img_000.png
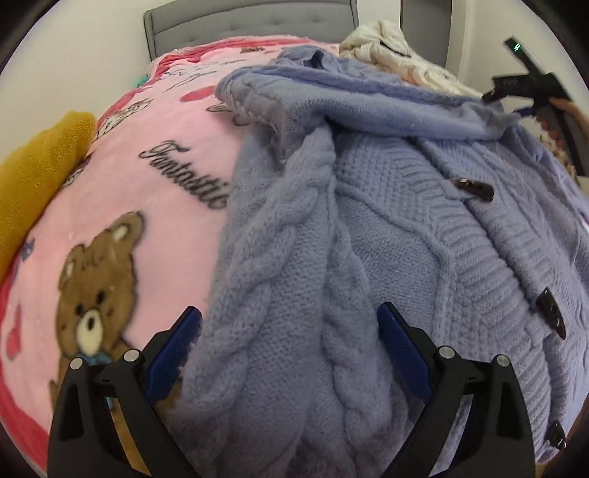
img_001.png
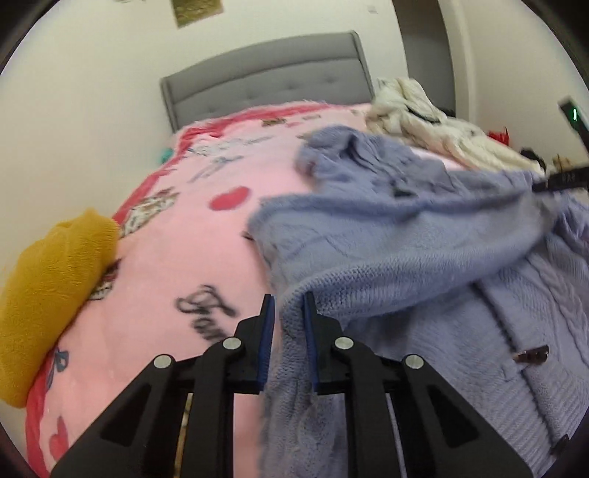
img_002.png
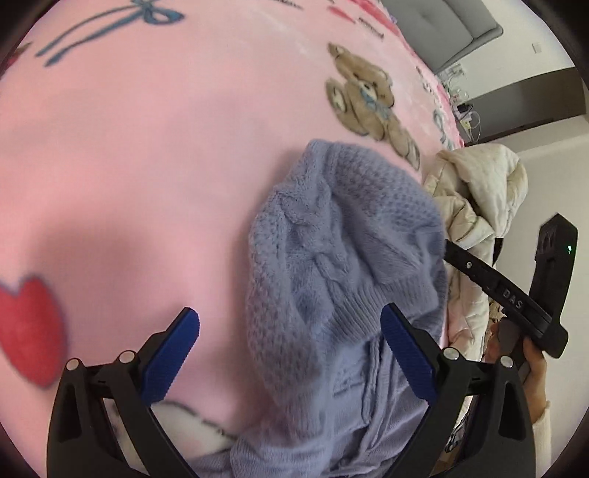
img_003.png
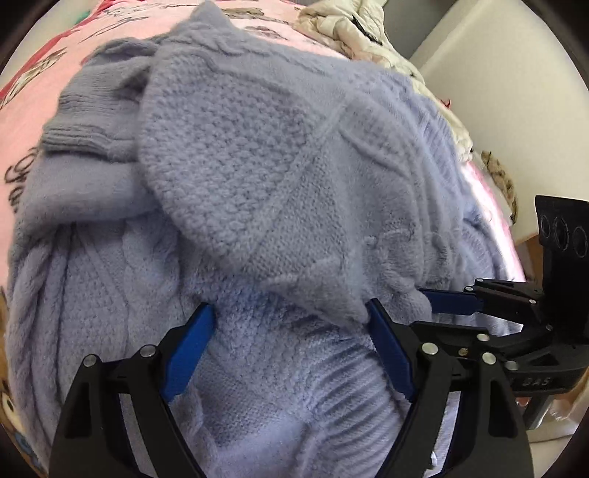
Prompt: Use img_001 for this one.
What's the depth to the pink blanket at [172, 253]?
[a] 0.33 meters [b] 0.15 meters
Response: a

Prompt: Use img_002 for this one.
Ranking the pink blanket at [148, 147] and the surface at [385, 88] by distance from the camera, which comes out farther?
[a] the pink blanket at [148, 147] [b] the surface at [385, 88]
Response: b

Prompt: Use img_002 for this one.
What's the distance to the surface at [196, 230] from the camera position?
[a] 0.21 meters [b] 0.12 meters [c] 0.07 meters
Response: b

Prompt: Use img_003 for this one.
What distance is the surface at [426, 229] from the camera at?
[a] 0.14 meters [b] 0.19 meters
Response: a

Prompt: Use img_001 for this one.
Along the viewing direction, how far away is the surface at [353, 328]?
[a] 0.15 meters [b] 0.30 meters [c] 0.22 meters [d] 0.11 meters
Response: a

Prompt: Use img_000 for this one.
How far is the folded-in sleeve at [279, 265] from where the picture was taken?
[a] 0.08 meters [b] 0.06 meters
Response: a

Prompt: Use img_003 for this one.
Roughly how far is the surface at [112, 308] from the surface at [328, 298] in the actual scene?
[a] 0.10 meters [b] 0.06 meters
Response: a

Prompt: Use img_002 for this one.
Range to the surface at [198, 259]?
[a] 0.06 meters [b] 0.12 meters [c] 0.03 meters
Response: b

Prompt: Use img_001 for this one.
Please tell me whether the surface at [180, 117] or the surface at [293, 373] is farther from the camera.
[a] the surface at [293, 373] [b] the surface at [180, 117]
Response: b

